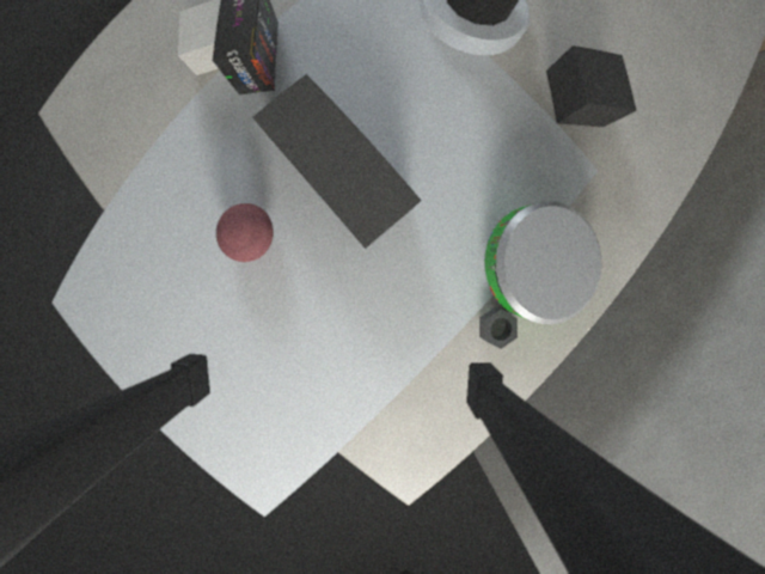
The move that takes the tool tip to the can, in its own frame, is 126 mm to the right, 47 mm up and 95 mm forward.
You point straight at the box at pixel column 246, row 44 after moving 64 mm to the left and 182 mm up.
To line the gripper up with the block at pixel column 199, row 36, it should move 114 mm to the left and 213 mm up.
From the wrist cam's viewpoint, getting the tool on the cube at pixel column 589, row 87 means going up.
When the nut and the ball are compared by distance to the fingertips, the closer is the ball.
